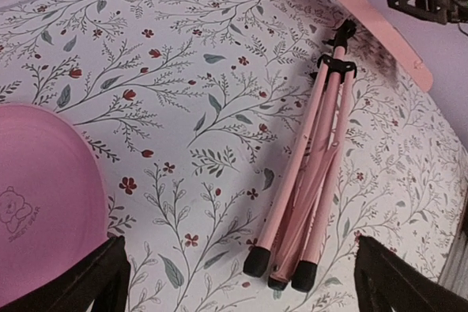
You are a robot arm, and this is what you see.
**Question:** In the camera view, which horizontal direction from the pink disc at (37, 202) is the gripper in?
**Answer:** right

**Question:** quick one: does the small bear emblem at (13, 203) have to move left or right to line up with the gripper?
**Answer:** right

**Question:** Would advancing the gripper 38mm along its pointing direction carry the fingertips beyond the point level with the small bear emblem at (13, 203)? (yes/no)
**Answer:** No.

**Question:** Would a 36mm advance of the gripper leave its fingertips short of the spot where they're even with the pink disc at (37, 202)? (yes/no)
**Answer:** Yes.

